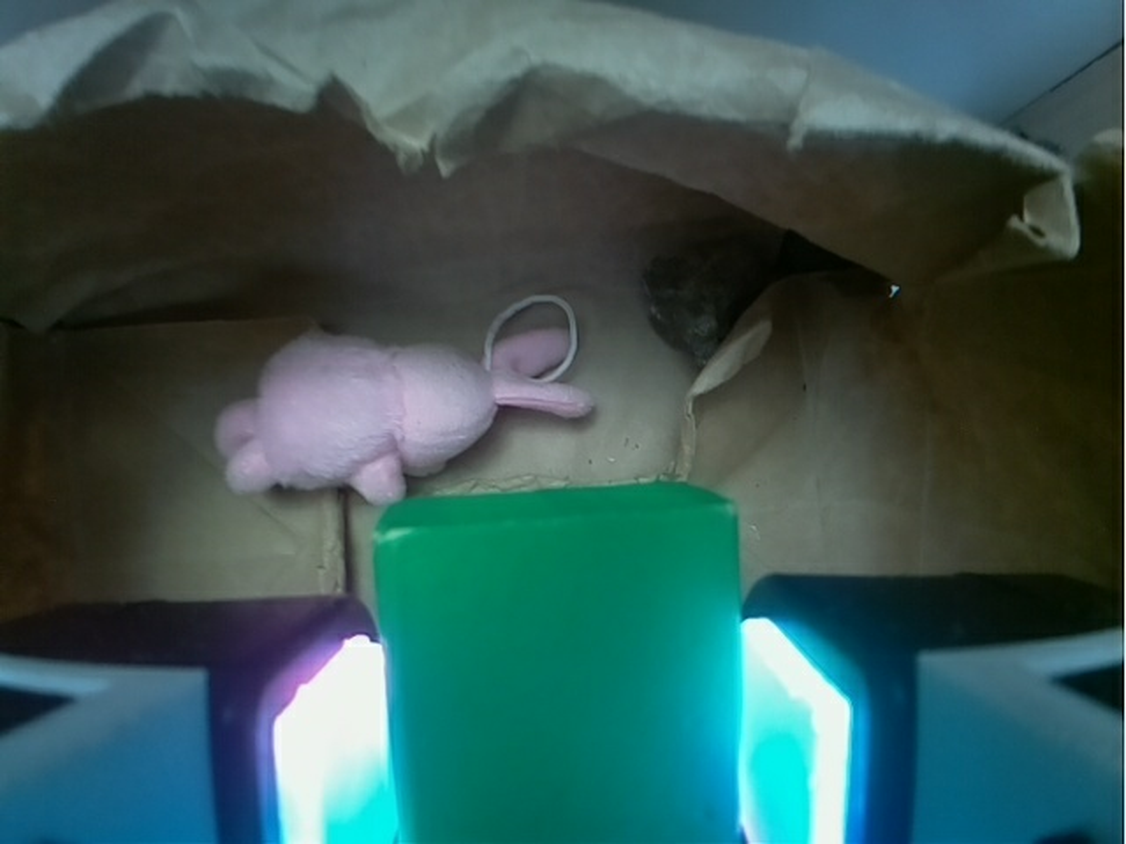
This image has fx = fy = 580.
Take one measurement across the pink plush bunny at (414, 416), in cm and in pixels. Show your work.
True size ≈ 11.9 cm
Opposite edges: (217, 420), (588, 414)
Size in the image = √((588 - 217)² + (420 - 414)²) = 371 px
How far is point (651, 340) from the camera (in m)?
0.215
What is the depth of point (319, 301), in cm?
19.9
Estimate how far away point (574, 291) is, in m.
0.214
